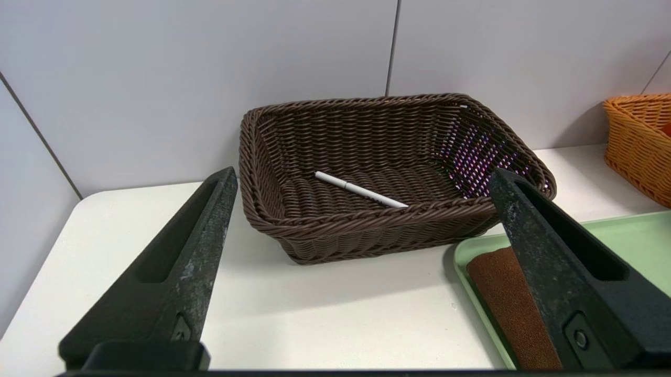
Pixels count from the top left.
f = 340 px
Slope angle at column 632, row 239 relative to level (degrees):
2 deg
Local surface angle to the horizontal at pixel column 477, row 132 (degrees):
80 deg
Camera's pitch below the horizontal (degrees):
41 deg
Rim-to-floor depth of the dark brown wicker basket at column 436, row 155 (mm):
95 mm
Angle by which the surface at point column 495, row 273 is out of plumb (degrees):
40 deg
